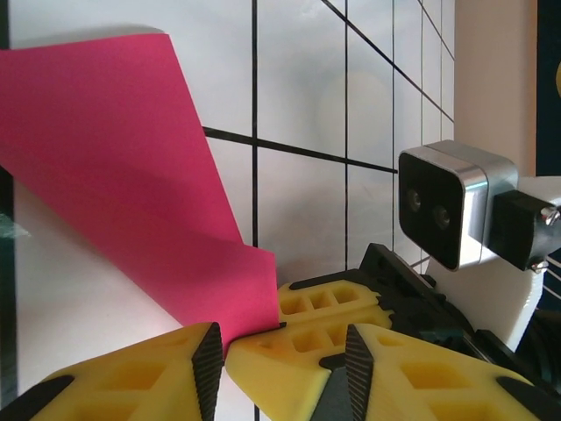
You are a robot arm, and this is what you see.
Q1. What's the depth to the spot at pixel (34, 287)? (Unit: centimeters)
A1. 9.6cm

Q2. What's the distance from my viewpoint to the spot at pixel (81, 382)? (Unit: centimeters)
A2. 6.3cm

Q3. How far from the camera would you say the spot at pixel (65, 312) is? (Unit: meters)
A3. 0.102m

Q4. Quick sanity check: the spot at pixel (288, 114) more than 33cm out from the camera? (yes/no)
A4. No

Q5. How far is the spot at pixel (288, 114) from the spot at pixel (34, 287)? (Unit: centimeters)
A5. 14.2cm

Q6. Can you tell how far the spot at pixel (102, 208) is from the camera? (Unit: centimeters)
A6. 10.5cm

